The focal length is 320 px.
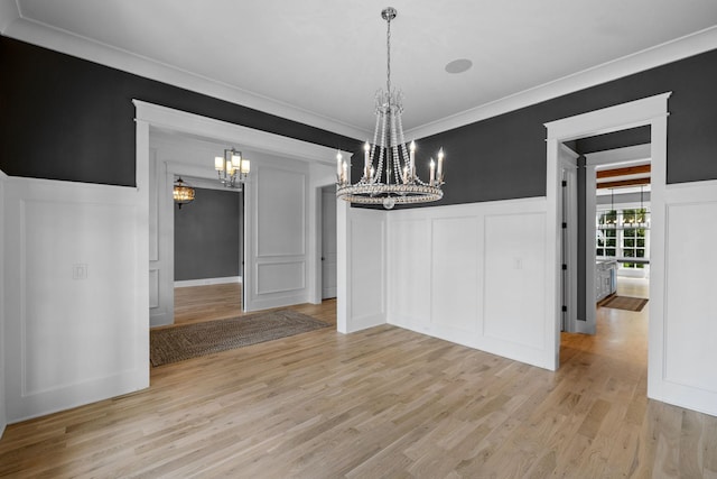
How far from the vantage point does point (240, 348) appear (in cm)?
412

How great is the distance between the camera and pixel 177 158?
5.47 m

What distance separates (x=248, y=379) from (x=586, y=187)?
207 inches

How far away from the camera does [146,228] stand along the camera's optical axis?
3018mm

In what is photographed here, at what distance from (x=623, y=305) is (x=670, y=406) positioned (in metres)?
4.92

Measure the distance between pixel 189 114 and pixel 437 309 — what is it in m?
3.79

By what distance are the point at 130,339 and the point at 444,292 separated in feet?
11.8

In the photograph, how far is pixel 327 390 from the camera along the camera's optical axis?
2.98 m

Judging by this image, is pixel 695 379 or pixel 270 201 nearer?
pixel 695 379

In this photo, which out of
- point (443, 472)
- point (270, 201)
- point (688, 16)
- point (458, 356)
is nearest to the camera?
point (443, 472)

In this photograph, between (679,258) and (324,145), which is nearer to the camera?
(679,258)

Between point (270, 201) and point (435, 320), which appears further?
point (270, 201)

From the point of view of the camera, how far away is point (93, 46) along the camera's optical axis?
2730 mm

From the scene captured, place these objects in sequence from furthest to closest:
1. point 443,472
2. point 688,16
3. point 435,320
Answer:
point 435,320 → point 688,16 → point 443,472

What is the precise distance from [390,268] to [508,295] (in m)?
1.89

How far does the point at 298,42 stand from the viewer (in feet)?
8.81

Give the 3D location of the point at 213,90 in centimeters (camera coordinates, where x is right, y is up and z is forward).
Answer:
(-152, 156, 340)

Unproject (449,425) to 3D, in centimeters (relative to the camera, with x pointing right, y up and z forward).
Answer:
(68, -139, 243)

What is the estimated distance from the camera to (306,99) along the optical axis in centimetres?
378

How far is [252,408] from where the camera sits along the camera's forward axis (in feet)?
8.77

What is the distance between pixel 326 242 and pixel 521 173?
15.4 ft

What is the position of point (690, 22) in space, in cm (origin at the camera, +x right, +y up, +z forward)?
(248, 161, 242)

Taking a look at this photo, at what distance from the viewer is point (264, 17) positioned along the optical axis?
239cm
